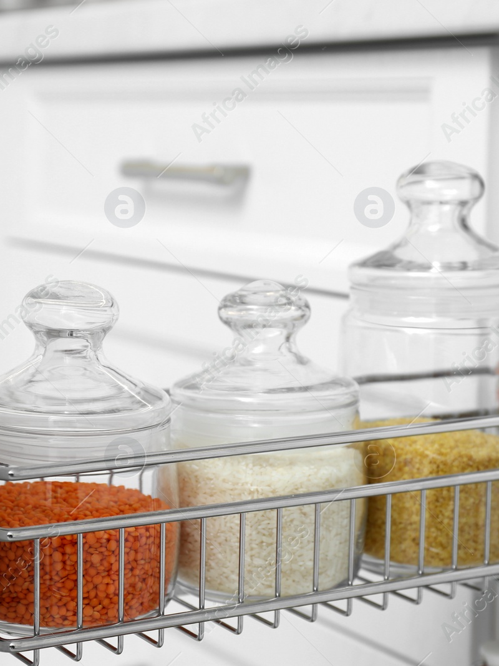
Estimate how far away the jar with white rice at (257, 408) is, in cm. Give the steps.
Opposite edges: (259, 281), (273, 596)
Physical size ≈ 18.1 cm
Apparent size = sqrt((273 - 259)^2 + (596 - 281)^2) = 315 px
Focal length ≈ 2580 px
Distance from the camera = focal length * physical size / apparent size = 2580 * 18.1 / 315 = 148.2 cm
